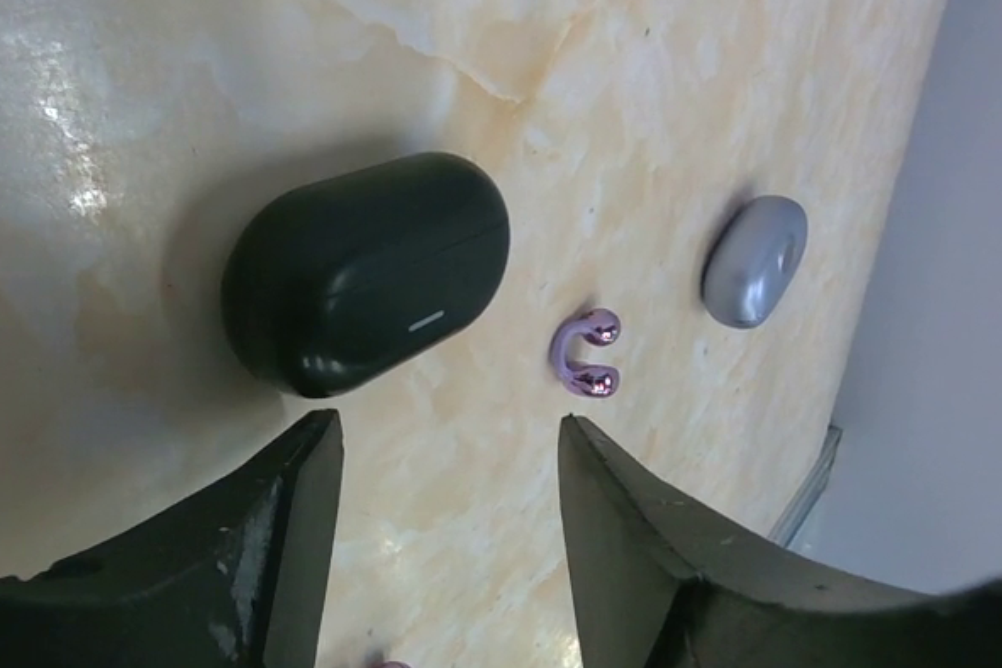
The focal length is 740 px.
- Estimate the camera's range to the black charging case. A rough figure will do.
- about 13 cm
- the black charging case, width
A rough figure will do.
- about 4 cm
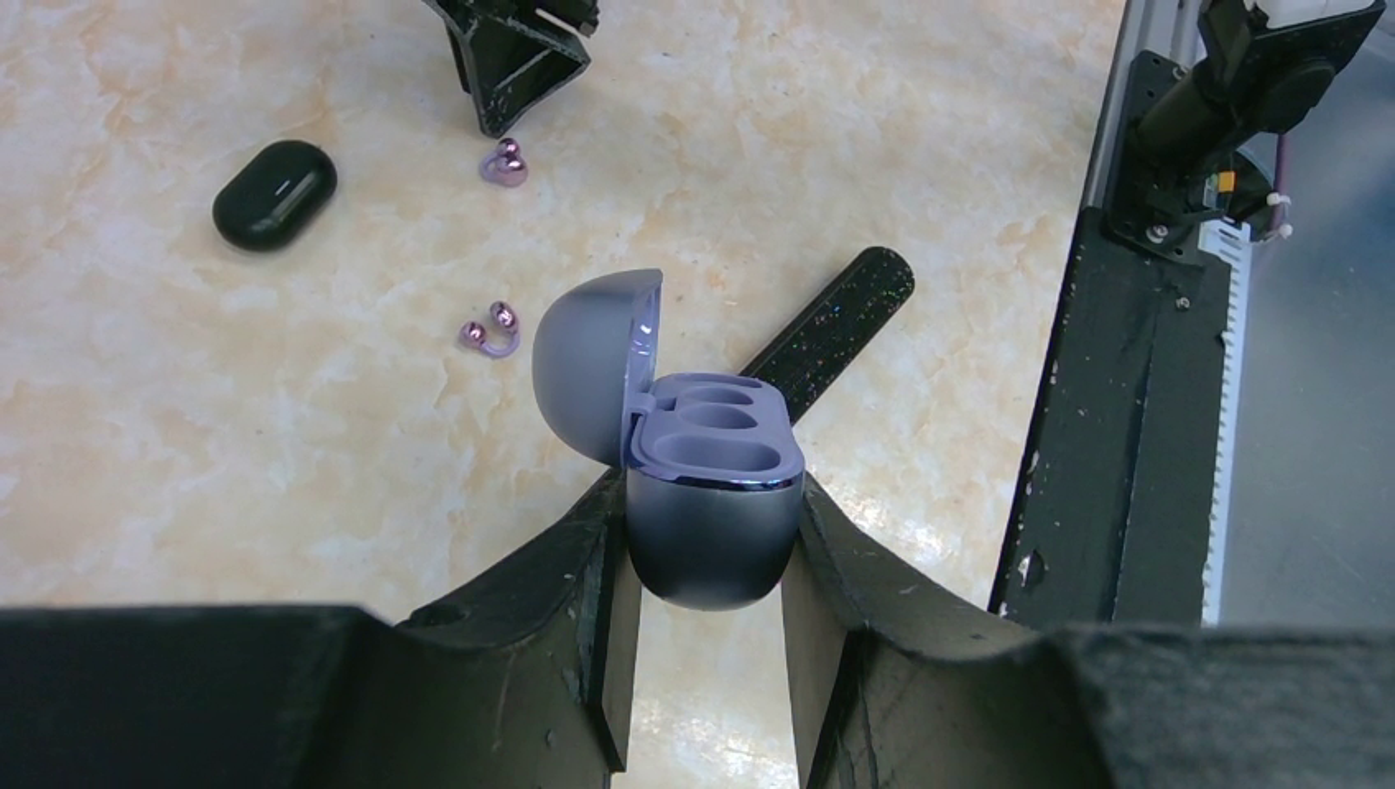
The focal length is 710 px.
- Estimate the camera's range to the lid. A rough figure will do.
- about 10 cm
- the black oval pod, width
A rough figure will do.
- about 4 cm
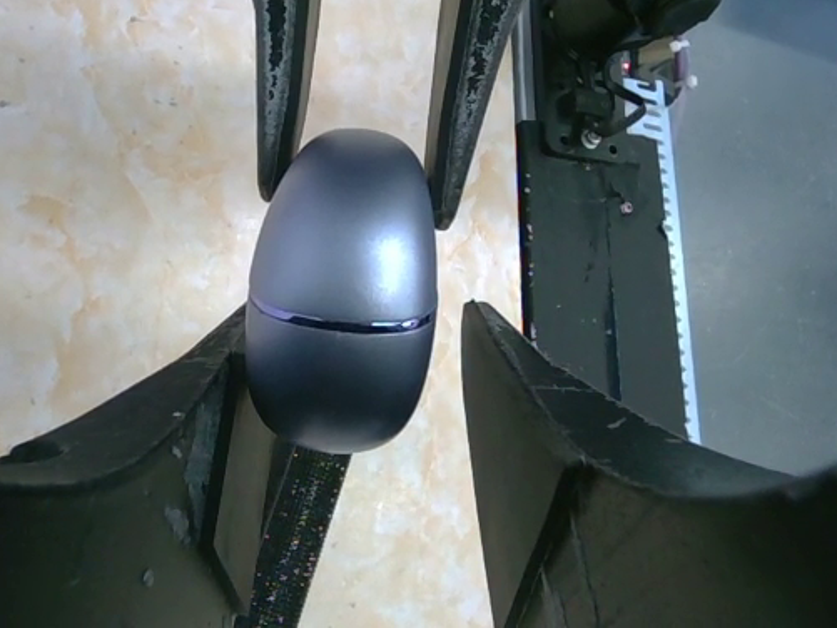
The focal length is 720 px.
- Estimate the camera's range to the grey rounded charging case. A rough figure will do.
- about 10 cm
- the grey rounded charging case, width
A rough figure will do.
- about 3 cm
